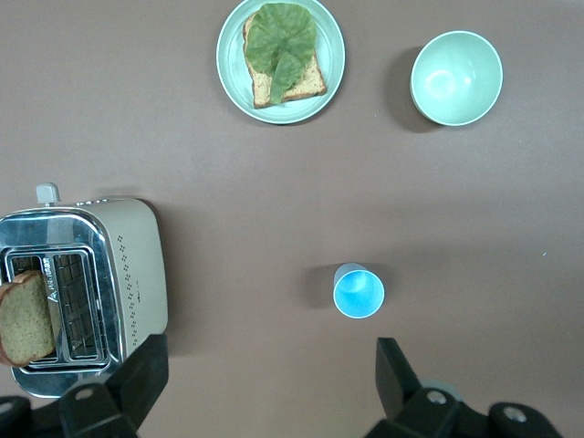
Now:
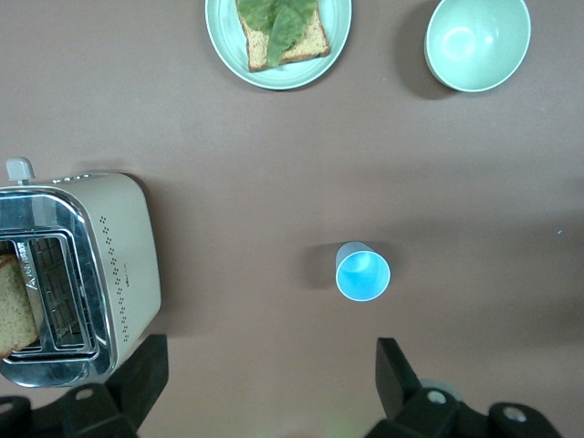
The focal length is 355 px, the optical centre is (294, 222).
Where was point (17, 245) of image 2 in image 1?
[43, 260]
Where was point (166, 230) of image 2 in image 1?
[175, 252]
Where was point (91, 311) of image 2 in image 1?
[106, 323]
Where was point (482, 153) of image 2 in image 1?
[467, 181]
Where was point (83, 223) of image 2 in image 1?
[103, 240]
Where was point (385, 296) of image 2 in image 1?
[380, 313]
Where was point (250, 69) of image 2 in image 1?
[255, 106]
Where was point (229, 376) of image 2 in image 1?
[231, 395]
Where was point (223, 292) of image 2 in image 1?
[226, 311]
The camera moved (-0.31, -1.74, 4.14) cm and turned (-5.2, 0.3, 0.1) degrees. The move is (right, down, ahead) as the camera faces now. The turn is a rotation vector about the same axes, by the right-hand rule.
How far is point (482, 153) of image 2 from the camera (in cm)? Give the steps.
In image 1: (467, 181)
Lens distortion: small
Without the rotation = (467, 181) rotated by (5.2, -0.3, -0.1) degrees = (467, 148)
Shift in x = 467 - 482 = -15 px
Pixels from centre = 467 - 294 = 173 px
Depth = (focal length · move right - pixels from centre · move ahead) / shift = (355 · (-0.31) - 173 · 4.14) / (-15) = (-110.05 - 716.22) / (-15) = -826.27 / (-15) = 55.1 cm
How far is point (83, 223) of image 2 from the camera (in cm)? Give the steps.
In image 1: (103, 240)
Lens distortion: small
Without the rotation = (103, 240) rotated by (5.2, -0.3, -0.1) degrees = (101, 208)
Shift in x = 101 - 83 = 18 px
Pixels from centre = 101 - 294 = -193 px
Depth = (focal length · move right - pixels from centre · move ahead) / shift = (355 · (-0.31) - (-193) · 4.14) / 18 = (-110.05 - (-799.02)) / 18 = 688.97 / 18 = 38.3 cm
